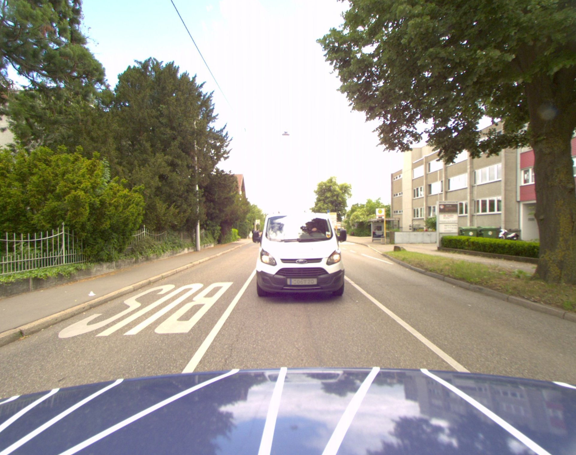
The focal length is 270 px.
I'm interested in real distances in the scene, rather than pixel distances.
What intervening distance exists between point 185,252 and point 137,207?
23.2 feet

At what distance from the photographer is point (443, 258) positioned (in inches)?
555

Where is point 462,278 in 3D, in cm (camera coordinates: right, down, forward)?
(512, 149, 804)

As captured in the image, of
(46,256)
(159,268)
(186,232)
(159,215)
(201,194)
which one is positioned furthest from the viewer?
(201,194)

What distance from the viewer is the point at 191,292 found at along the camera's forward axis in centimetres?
757

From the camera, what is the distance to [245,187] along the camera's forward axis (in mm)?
58065

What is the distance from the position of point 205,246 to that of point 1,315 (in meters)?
15.5

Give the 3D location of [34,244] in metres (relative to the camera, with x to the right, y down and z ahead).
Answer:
(-7.17, 0.47, 7.63)

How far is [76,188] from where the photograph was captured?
7709 millimetres

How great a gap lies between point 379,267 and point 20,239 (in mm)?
12293

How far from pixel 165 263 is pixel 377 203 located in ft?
168

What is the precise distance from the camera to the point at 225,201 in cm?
2237

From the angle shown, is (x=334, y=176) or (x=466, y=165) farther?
(x=334, y=176)

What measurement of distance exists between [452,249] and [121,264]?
17.3m

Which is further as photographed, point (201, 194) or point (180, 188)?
point (201, 194)

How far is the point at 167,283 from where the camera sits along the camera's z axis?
357 inches

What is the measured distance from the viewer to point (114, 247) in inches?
379

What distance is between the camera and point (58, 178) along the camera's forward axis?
7.87m

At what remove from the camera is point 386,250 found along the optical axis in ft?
66.6

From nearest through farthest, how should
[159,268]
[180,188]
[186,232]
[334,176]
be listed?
[159,268], [180,188], [186,232], [334,176]

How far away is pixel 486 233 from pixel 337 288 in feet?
83.9

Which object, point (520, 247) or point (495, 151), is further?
point (520, 247)

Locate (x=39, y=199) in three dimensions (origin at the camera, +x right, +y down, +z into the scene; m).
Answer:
(-7.21, -0.80, 7.84)
